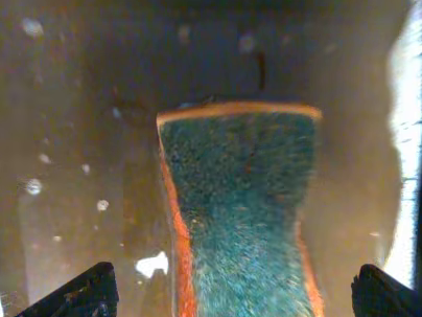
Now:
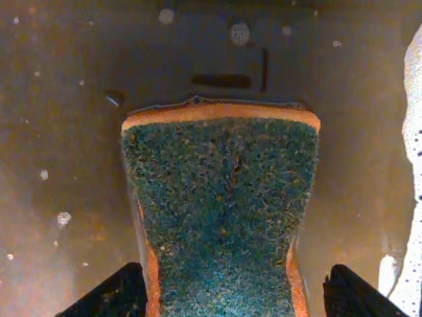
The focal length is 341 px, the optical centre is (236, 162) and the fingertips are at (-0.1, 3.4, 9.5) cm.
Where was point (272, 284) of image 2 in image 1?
[284, 249]
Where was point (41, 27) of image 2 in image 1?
[81, 41]
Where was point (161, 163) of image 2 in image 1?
[191, 151]
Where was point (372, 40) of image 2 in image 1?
[361, 43]
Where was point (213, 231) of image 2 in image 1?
[233, 208]
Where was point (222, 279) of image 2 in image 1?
[242, 250]
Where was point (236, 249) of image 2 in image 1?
[253, 222]
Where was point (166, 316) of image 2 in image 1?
[198, 278]
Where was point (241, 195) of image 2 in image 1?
[257, 176]
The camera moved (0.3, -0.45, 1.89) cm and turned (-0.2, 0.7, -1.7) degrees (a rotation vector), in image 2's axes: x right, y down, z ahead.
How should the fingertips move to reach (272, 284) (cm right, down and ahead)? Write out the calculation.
Same point in image 1: (284, 249)
Lens distortion: small
Corrected for the turn = (284, 249) rotated by (0.2, -0.7, 1.7) degrees = (277, 249)
Parallax in y = 249 - 284 = -35 px
Pixels from centre = 249 - 162 = 87 px
Depth = (focal length * move down - pixels from centre * move ahead) / parallax = (341 * (-0.45) - 87 * 1.89) / (-35) = (-153.45 - 164.43) / (-35) = -317.88 / (-35) = 9.1 cm
Right of the camera = (x - centre x) * depth / focal length = (272 - 236) * 9.1 / 341 = 1.0 cm
Down from the camera = (y - centre y) * depth / focal length = (284 - 162) * 9.1 / 341 = 3.3 cm
Offset = (right, down, depth) - fingertips = (1.0, 3.3, 9.1) - (-0.1, 3.4, 9.5) = (1.1, -0.1, -0.4) cm
If I closed now, would that point be between the fingertips? yes
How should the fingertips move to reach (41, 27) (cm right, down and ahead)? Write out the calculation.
Same point in image 1: (81, 41)
Lens distortion: small
Corrected for the turn = (81, 41) rotated by (0.2, -0.7, 1.7) degrees = (79, 34)
Parallax in x = 79 - 41 = 38 px
Pixels from centre = 79 - 236 = -157 px
Depth = (focal length * move right - pixels from centre * move ahead) / parallax = (341 * 0.3 - (-157) * 1.89) / 38 = (102.3 - (-296.73)) / 38 = 399.03 / 38 = 10.5 cm
Right of the camera = (x - centre x) * depth / focal length = (41 - 236) * 10.5 / 341 = -6.0 cm
Down from the camera = (y - centre y) * depth / focal length = (27 - 162) * 10.5 / 341 = -4.2 cm
Offset = (right, down, depth) - fingertips = (-6.0, -4.2, 10.5) - (-0.1, 3.4, 9.5) = (-5.9, -7.6, 1.0) cm
If I closed now, would that point be between the fingertips? no
